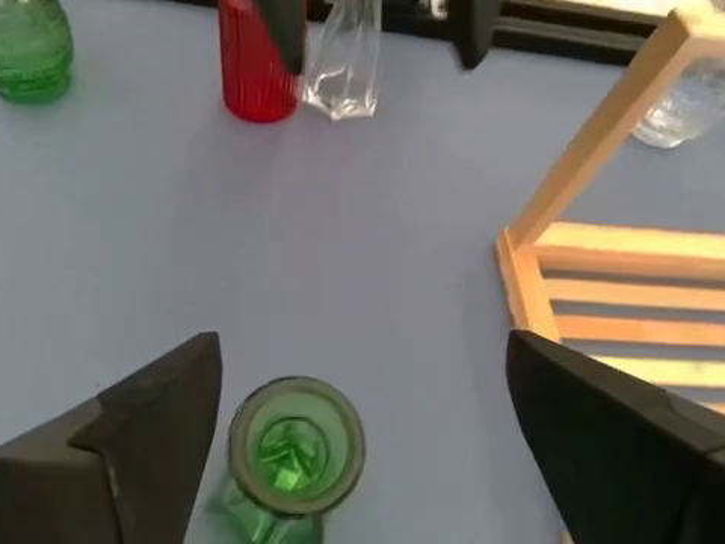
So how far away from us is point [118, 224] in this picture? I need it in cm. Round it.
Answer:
29 centimeters.
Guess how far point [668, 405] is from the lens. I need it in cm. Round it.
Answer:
7 centimeters.
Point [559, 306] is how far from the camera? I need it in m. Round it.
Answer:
0.33 meters.
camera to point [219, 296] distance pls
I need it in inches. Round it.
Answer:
11 inches.
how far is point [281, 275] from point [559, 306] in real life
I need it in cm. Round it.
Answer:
18 centimeters.
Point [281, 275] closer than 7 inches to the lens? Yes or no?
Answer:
No.
